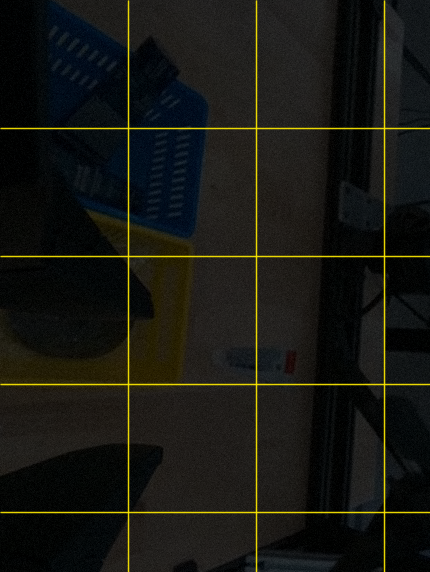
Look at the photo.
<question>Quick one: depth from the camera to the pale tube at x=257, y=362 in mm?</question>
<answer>389</answer>
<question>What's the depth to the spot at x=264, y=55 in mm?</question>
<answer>503</answer>
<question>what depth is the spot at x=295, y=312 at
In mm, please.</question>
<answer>532</answer>
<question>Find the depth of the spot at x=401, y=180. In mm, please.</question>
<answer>2489</answer>
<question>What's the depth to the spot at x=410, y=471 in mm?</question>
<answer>241</answer>
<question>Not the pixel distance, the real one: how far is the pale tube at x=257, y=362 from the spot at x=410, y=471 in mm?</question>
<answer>169</answer>
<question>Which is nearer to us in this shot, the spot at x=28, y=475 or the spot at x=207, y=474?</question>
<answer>spot at x=28, y=475</answer>
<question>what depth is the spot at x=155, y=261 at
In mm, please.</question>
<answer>361</answer>
